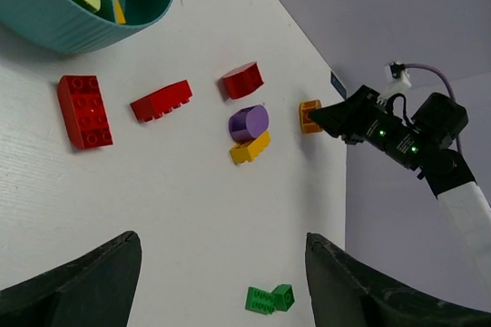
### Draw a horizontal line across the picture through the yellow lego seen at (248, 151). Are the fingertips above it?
no

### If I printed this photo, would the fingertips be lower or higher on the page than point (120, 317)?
higher

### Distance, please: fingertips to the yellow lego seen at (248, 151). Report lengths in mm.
about 354 millimetres

